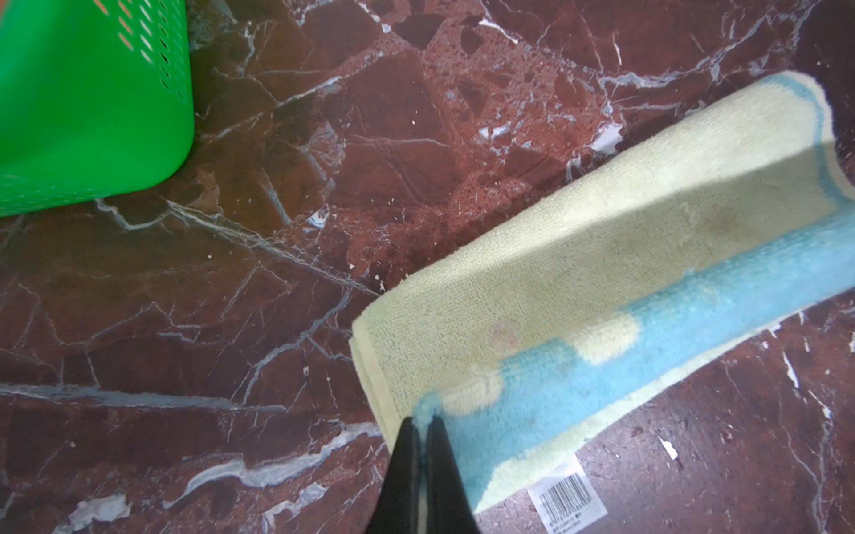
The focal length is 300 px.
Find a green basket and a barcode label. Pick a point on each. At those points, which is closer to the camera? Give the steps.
Green basket: at (92, 116), depth ≈ 11.9 cm
Barcode label: at (566, 492), depth ≈ 15.2 cm
Compare the depths: 11.9 < 15.2
Answer: green basket
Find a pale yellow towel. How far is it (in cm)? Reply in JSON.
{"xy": [624, 241], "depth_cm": 14.9}
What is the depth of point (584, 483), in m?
0.15
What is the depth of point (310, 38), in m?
0.19
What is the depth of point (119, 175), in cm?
15.0
